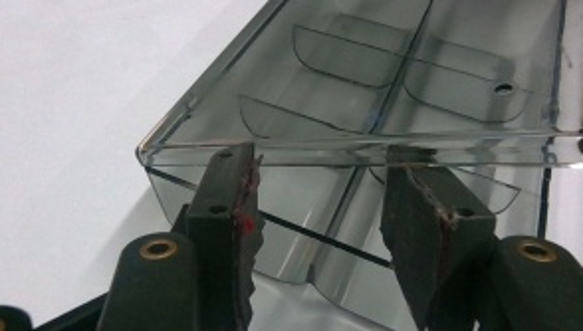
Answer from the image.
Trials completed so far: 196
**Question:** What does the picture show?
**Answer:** A dark two-jawed gripper is at the edge of a clear plastic container on a white surface.

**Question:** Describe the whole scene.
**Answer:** A clear plastic container with curved dividers inside rests on a plain white surface. Two dark gripper jaws reach in from the bottom, one on the left and one on the right, in front of the container's near edge.

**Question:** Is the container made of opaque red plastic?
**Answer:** No, it's clear and colourless.

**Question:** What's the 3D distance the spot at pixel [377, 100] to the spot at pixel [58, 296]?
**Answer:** Approx. 16.9 cm.

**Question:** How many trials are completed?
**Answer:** 196 trials have been completed so far.

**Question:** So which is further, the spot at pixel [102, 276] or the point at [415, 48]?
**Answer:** The point at [415, 48].

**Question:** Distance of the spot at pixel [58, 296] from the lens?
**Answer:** Approx. 15.9 cm.

